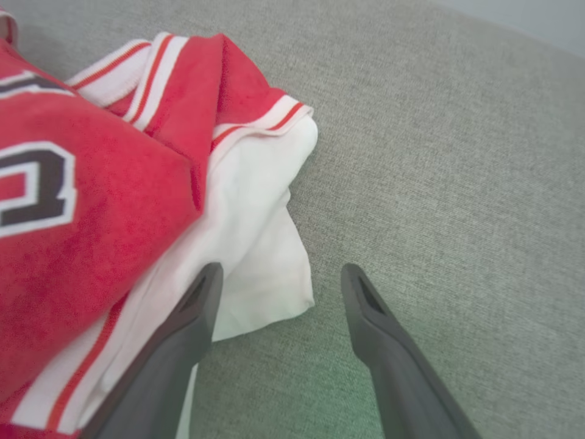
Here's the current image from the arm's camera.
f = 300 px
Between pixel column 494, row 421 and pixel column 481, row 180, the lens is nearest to pixel column 494, row 421.
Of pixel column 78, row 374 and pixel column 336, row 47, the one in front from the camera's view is pixel column 78, row 374.
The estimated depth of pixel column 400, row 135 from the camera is 16.1 cm.
